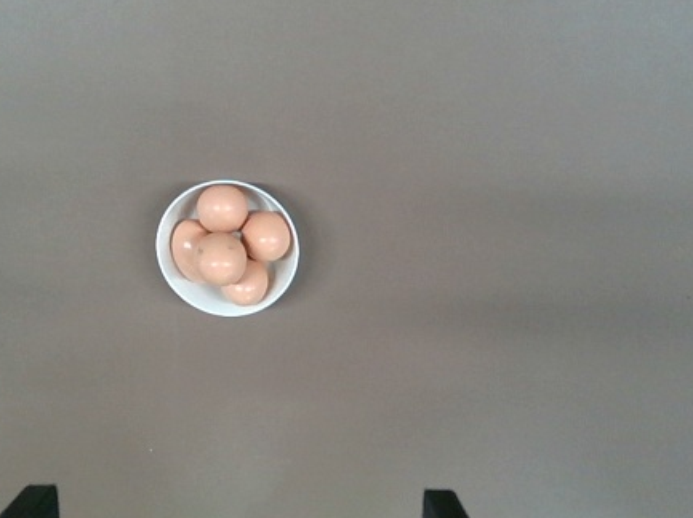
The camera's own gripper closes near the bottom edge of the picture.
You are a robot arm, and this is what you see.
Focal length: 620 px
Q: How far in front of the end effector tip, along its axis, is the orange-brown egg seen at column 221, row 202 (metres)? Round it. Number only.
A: 0.35
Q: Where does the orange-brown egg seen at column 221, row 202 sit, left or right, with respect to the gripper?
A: left
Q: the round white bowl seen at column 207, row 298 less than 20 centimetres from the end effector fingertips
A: no
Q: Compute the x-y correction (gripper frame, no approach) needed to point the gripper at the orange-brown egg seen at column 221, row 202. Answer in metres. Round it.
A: 0.04 to the left, then 0.08 up
